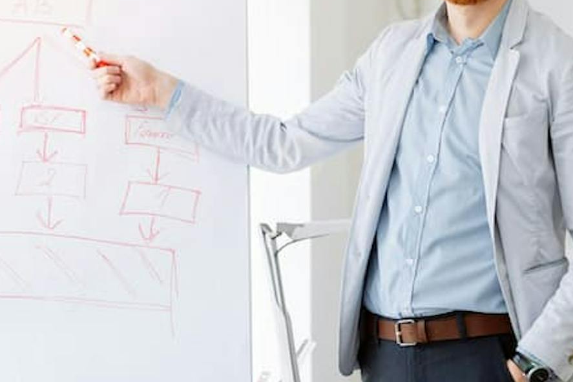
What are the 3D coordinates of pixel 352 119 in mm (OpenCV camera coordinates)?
(133, -145, 2752)

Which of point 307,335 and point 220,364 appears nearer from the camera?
point 220,364

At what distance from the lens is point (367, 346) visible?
2.53 metres

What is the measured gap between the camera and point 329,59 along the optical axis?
183 inches

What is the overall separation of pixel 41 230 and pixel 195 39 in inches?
19.2

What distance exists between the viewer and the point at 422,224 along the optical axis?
2.46m

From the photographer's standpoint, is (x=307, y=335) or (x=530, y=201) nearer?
(x=530, y=201)

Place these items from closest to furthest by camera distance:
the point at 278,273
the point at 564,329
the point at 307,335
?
the point at 564,329 < the point at 278,273 < the point at 307,335

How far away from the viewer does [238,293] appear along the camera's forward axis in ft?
8.74

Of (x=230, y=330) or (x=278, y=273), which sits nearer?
(x=230, y=330)

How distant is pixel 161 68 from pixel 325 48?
1.93 metres

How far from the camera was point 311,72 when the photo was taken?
4488 mm

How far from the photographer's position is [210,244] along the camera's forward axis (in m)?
2.68

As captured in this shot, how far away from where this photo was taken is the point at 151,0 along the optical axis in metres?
2.75

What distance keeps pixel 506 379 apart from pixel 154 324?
70cm

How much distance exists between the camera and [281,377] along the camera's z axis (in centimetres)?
361

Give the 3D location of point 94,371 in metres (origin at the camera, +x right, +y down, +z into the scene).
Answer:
(-0.36, 0.34, 2.60)

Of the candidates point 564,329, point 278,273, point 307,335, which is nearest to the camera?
point 564,329

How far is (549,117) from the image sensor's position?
247 centimetres

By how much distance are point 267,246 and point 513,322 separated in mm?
886

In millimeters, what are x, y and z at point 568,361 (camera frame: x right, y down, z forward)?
(489, 295, 2327)

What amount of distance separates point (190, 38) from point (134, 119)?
8.0 inches

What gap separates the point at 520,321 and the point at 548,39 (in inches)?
21.1
